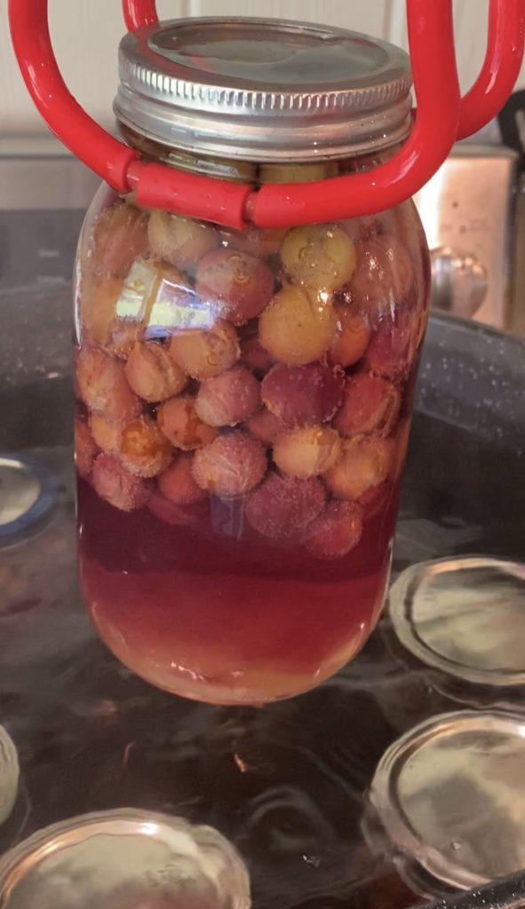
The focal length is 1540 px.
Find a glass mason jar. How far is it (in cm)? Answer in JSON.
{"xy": [245, 369], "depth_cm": 39.0}
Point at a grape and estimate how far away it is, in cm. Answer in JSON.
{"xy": [303, 392], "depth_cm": 39.2}
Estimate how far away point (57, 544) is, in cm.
51.7
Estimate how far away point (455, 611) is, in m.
0.50
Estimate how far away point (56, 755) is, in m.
0.43
